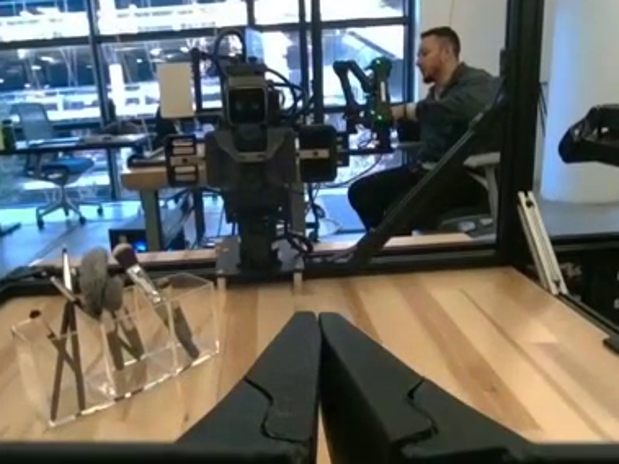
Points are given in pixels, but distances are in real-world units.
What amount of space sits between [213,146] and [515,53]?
0.419 metres

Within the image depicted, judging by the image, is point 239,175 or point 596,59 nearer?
point 239,175

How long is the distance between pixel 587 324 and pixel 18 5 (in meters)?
4.661

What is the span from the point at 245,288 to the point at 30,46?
423.1 cm

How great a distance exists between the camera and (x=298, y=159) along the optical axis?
1.956 ft

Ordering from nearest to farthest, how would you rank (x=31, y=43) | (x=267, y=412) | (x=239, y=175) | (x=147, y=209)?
(x=267, y=412)
(x=239, y=175)
(x=147, y=209)
(x=31, y=43)

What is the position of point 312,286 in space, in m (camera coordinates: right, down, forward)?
(0.003, 0.076, 0.739)

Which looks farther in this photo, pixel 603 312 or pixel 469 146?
pixel 603 312

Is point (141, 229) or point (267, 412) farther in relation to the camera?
point (141, 229)

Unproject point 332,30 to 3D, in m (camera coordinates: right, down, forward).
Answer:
(0.171, -1.570, 4.184)

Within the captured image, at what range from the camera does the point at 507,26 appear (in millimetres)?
719

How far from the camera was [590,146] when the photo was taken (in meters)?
0.785

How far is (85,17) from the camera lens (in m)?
4.036

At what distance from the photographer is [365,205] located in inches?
105.86

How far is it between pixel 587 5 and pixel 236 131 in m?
3.832

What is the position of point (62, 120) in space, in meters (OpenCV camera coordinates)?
(-1.987, -0.902, 4.141)

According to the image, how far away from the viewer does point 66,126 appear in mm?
4143

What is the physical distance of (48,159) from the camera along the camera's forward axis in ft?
13.088

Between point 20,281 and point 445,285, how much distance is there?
60.4 centimetres

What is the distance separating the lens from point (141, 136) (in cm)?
372.3

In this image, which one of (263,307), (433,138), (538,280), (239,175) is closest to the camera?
(239,175)

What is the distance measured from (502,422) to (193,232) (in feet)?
8.675

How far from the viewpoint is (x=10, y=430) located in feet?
1.405
